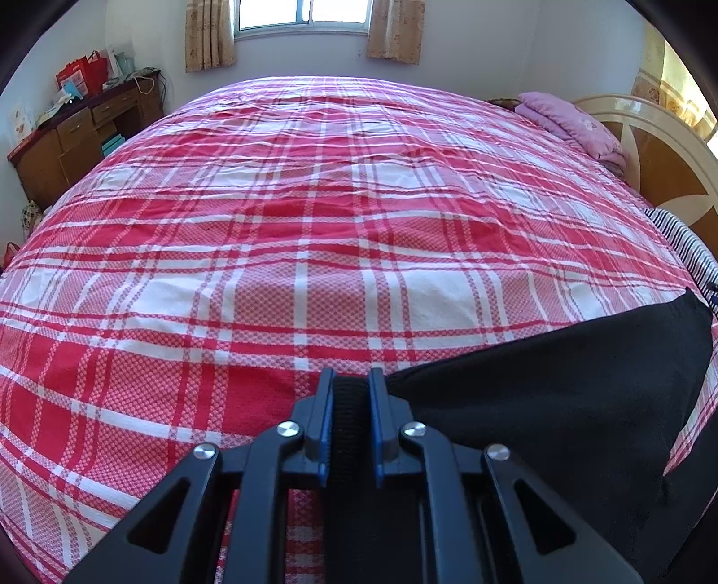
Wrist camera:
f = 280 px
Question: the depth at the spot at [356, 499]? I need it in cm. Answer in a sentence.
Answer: Seen from the camera, the spot at [356, 499] lies at a depth of 8.7 cm.

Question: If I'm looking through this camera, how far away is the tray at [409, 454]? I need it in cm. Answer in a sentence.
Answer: The camera can't see the tray from here.

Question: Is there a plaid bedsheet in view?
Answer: yes

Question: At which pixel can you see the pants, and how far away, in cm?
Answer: [561, 387], 11.5 cm

